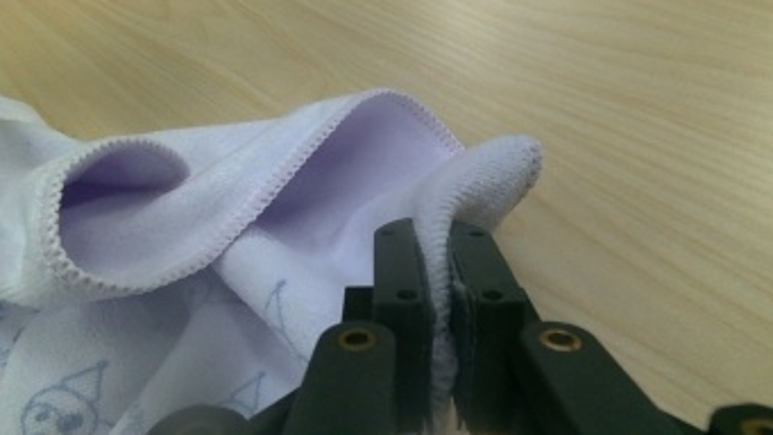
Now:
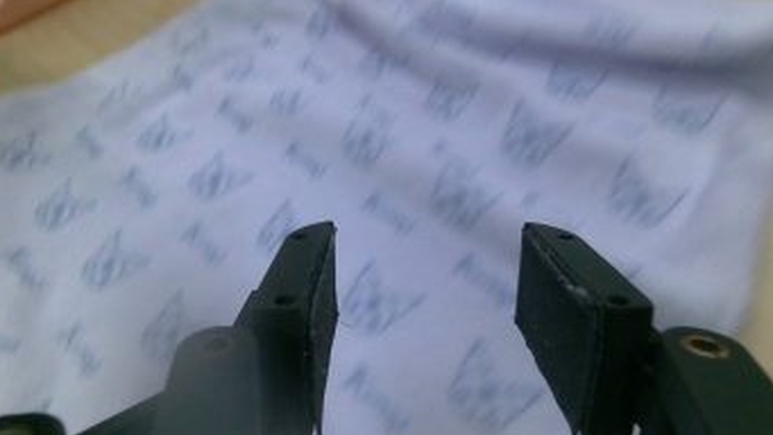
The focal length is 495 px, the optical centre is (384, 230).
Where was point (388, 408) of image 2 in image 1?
hidden
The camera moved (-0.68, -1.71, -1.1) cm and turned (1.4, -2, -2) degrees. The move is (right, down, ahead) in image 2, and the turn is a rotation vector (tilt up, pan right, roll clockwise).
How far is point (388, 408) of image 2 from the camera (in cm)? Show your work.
In image 1: hidden, so can't triangulate
Estimated depth ≈ 17.0 cm
